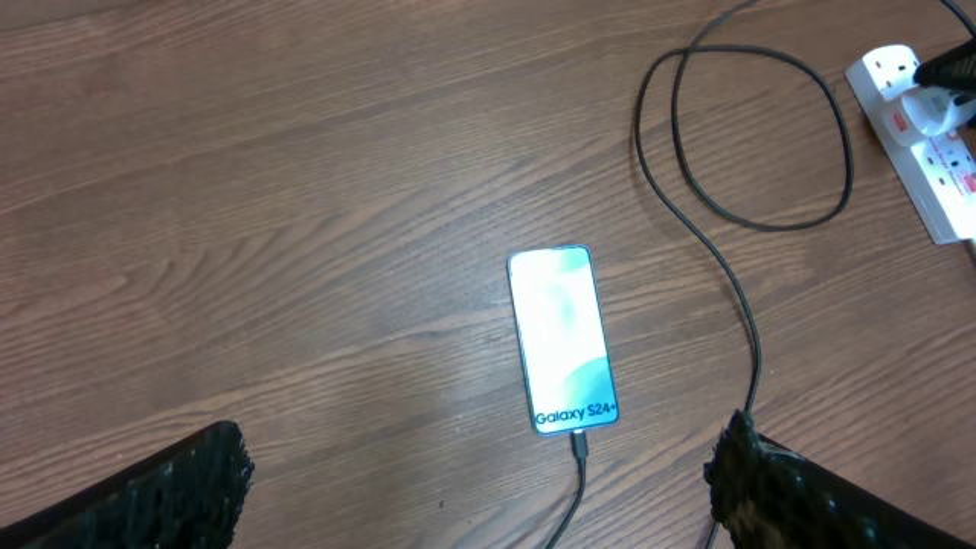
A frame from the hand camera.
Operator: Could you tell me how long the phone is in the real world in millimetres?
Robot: Looks like 157 mm.
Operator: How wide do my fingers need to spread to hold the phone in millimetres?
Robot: Maybe 73 mm.
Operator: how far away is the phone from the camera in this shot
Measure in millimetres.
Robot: Roughly 427 mm.
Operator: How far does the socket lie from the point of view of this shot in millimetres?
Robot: Around 478 mm.
